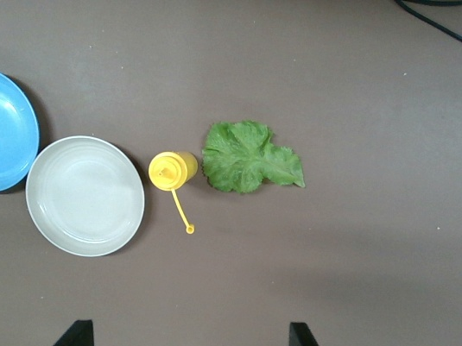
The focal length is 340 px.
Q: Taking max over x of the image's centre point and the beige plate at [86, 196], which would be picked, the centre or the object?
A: The centre
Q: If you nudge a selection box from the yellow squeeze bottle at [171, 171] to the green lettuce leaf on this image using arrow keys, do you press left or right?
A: Right
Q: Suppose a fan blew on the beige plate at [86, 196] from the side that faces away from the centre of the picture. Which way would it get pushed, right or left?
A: Right
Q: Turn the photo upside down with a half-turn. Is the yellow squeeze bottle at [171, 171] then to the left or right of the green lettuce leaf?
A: Right
